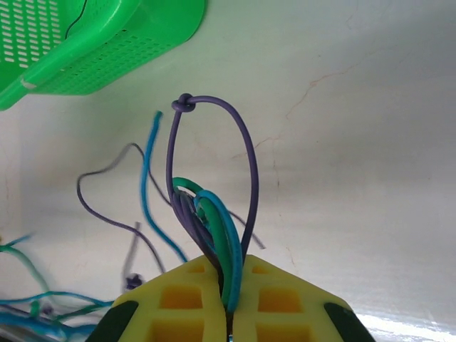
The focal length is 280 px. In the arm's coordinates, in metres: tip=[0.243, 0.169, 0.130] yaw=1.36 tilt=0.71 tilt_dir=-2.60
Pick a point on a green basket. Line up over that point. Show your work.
Green basket: at (45, 71)
Going straight down, the gripper lands at: (316, 224)
Error right in the picture ≈ -0.170 m
Error up in the picture ≈ 0.109 m
Picture right, in the arm's axes = (cos(yaw), sin(yaw)) = (cos(1.36), sin(1.36)) = (0.209, 0.978)
Picture up, in the arm's axes = (-sin(yaw), cos(yaw)) = (-0.978, 0.209)
Move = error right * picture right + error up * picture up = -0.170 * (0.209, 0.978) + 0.109 * (-0.978, 0.209) = (-0.142, -0.143) m
Target = tip + move = (0.243, 0.169) + (-0.142, -0.143) = (0.101, 0.026) m
Length of the move = sqrt((-0.142)^2 + (-0.143)^2) = 0.202 m
Already lined up (within 0.02 m)? 0.202 >= 0.02, so no
